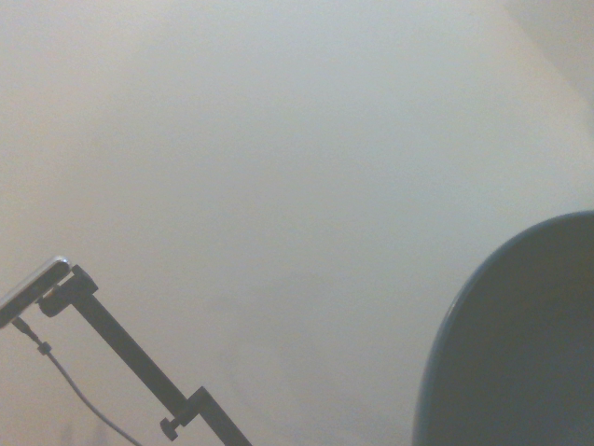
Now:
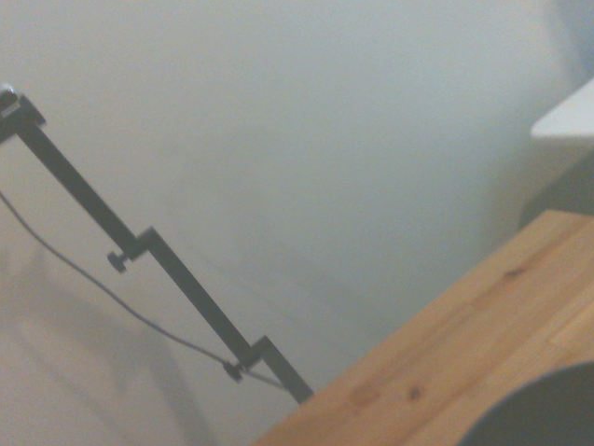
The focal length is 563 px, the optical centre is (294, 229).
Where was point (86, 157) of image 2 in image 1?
[145, 324]
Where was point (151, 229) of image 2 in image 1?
[202, 389]
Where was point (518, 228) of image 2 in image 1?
out of view
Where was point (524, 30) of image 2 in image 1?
[571, 149]
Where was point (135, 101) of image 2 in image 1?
[188, 266]
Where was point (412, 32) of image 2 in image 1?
[451, 167]
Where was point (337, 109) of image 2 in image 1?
[385, 249]
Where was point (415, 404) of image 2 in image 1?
out of view
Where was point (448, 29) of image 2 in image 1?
[488, 160]
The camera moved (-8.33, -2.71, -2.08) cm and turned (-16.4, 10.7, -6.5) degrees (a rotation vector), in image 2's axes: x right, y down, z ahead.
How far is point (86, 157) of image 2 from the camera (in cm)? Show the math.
Same point in image 1: (145, 324)
Lens distortion: small
With the camera's turn undone = (145, 324) rotated by (16.4, -10.7, 6.5) degrees = (24, 137)
Disparity in x = 24 - 86 = -62 px
Pixels from centre = 24 - 294 = -270 px
Depth = (focal length · move right - pixels from centre · move ahead) / disparity = (563 · (-8.33) - (-270) · (-2.08)) / (-62) = (-4689.79 - 561.6) / (-62) = -5251.39 / (-62) = 84.7 cm
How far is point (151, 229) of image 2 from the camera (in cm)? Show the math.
Same point in image 1: (202, 389)
Lens distortion: small
With the camera's turn undone = (202, 389) rotated by (16.4, -10.7, 6.5) degrees = (85, 210)
Disparity in x = 85 - 151 = -66 px
Pixels from centre = 85 - 294 = -209 px
Depth = (focal length · move right - pixels from centre · move ahead) / disparity = (563 · (-8.33) - (-209) · (-2.08)) / (-66) = (-4689.79 - 434.72) / (-66) = -5124.51 / (-66) = 77.6 cm
